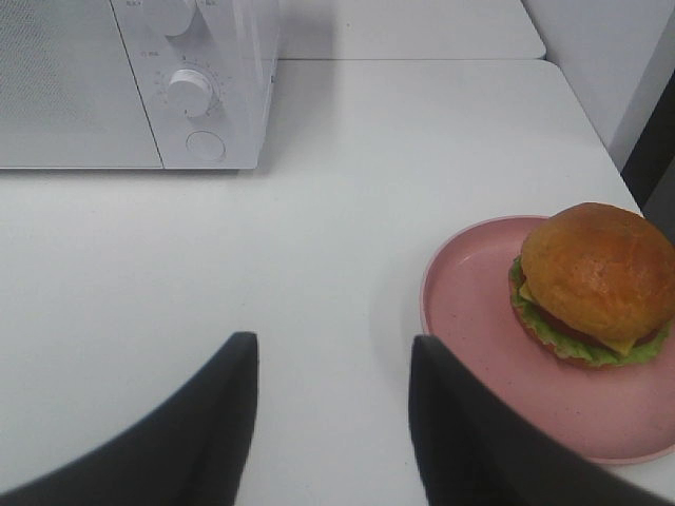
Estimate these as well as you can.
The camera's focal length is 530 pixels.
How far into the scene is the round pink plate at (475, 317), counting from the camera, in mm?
409mm
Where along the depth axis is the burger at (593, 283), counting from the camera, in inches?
13.2in
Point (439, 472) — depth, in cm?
9.6cm
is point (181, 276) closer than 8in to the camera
no
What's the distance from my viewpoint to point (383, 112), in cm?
60.8cm
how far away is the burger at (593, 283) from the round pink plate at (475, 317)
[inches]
3.8in
